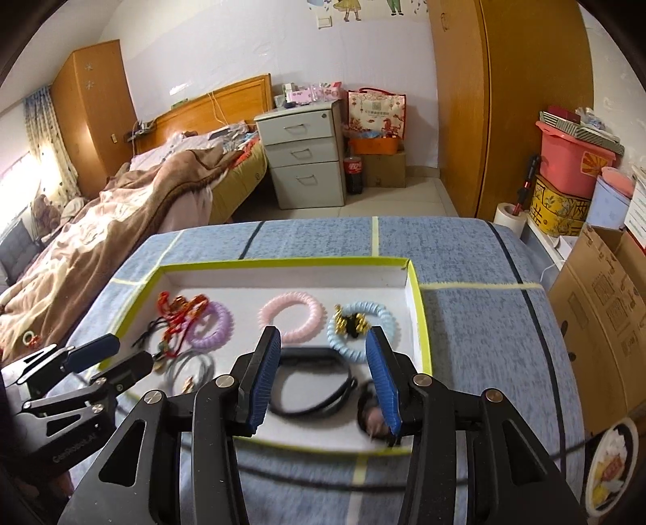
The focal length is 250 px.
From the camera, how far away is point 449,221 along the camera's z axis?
11.00 inches

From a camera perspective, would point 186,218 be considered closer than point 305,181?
Yes

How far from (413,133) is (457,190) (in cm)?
56.7

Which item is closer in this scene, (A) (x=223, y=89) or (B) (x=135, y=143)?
(A) (x=223, y=89)

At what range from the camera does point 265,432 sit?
0.463 ft

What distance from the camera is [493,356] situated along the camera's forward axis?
150 millimetres

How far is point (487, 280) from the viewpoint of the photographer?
0.204 meters

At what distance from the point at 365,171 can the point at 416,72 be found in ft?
2.492

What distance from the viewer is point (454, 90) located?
796mm

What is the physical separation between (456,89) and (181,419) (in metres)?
1.306

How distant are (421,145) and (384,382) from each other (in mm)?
1705

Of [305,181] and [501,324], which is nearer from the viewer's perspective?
[501,324]

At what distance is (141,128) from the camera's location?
4.766ft

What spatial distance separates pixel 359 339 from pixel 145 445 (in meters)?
0.163

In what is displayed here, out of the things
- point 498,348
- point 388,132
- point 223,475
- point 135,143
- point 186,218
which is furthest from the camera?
point 135,143

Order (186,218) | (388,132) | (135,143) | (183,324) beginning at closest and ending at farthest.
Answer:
(183,324), (186,218), (388,132), (135,143)

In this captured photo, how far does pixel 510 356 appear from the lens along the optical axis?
14.5 centimetres

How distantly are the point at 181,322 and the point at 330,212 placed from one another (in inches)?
46.64

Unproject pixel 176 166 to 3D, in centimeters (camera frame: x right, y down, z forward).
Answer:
(-54.8, -39.9, 76.6)

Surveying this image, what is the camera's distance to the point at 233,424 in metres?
0.063

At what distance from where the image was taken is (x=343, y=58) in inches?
43.41

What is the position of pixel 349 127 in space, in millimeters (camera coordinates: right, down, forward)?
(165, -852, 1282)

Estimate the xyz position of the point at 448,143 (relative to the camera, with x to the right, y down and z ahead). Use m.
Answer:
(0.696, -0.699, 1.100)
